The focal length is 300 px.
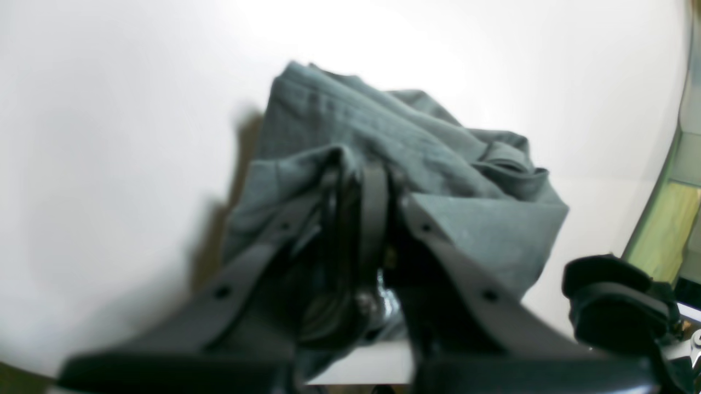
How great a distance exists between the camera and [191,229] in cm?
13.4

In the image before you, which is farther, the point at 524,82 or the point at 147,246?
the point at 524,82

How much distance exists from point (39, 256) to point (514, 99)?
29.7 cm

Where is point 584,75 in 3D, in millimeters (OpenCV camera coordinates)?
(223, -122, 289)

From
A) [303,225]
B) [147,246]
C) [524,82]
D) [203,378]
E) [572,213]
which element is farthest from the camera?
[572,213]

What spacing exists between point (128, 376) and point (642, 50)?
528mm

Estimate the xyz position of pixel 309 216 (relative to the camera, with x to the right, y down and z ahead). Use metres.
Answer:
(-0.015, 0.005, 0.093)

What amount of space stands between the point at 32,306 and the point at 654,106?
64.8cm

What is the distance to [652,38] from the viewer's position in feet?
1.182

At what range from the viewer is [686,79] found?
471mm

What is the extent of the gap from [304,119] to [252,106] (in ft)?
0.089

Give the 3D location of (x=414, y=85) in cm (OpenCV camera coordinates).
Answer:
(3.6, -7.0, 18.3)

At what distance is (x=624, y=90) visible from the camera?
347 millimetres

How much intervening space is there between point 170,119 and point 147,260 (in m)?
0.061

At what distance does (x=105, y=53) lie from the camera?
106 mm

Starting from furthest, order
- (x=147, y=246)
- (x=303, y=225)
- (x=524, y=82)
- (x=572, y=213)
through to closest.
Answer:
(x=572, y=213) → (x=524, y=82) → (x=147, y=246) → (x=303, y=225)

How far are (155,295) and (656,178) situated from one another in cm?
69.7

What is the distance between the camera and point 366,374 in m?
0.226

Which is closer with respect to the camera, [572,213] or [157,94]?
[157,94]

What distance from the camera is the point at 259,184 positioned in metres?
0.124

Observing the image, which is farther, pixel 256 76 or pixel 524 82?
pixel 524 82

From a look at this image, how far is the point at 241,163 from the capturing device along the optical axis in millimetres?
139

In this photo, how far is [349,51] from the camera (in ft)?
0.508
